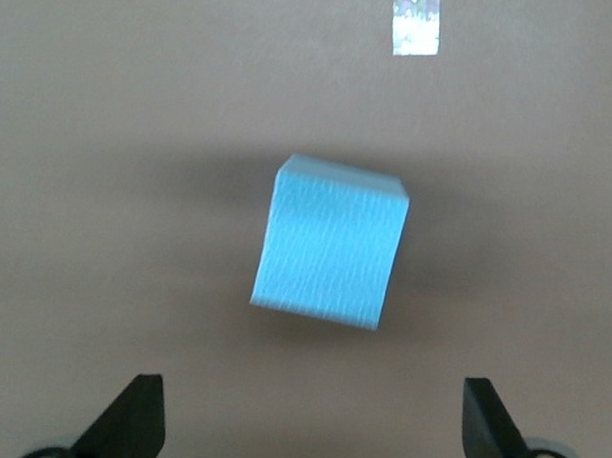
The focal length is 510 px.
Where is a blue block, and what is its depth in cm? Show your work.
Position in the image: (336, 221)
Edge pixels: (267, 227), (393, 255)
Apparent size = sqrt((393 - 267)^2 + (255 - 227)^2) = 129 px
Actual size: about 5.9 cm
Distance from the camera = focal length * actual size / apparent size = 510 * 5.9 / 129 = 23.3 cm
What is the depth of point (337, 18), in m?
0.265
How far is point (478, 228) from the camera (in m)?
0.291
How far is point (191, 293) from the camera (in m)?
0.299
